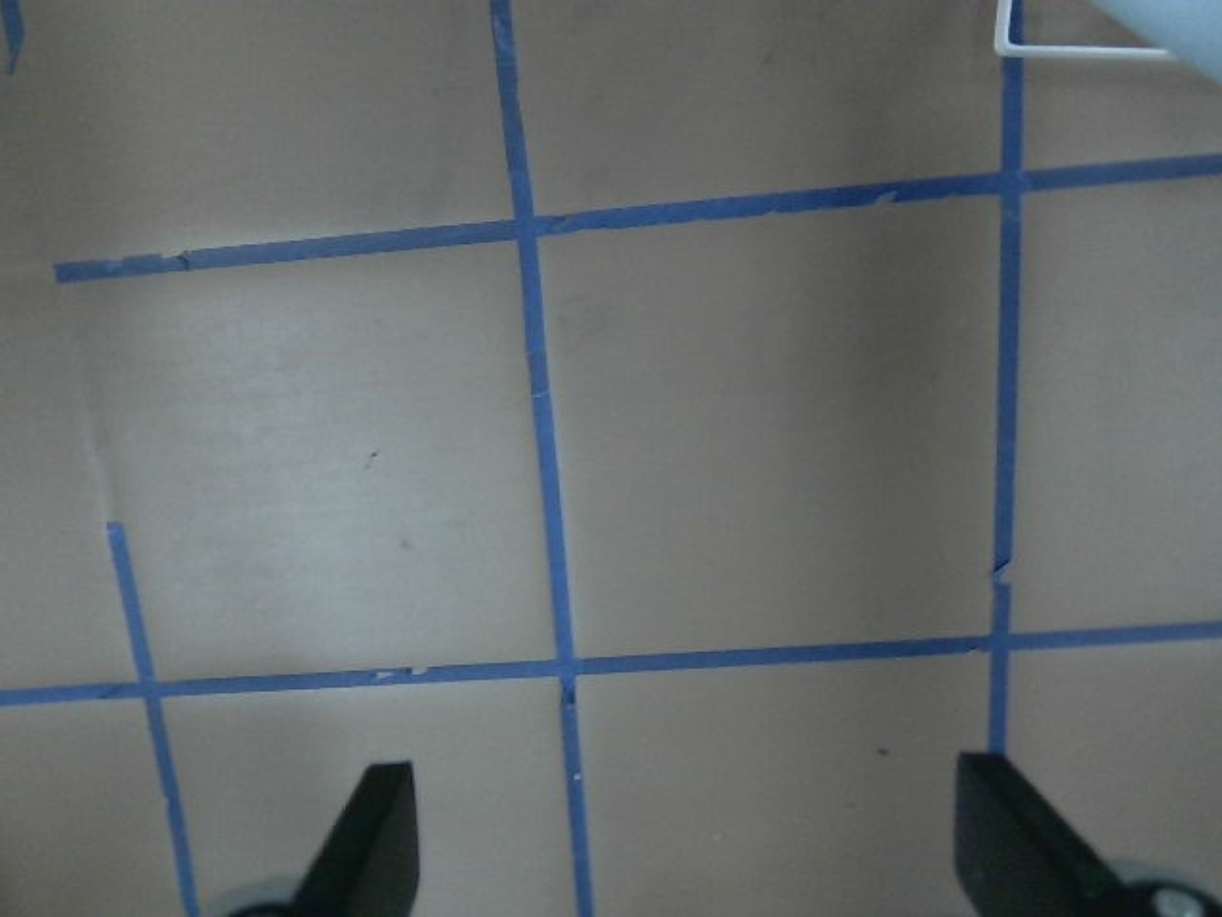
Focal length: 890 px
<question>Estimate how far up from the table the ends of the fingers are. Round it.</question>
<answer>I'd estimate 31 cm.</answer>
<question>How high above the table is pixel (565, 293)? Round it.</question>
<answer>Its height is 0 cm.</answer>
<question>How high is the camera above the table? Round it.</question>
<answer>It's 46 cm up.</answer>
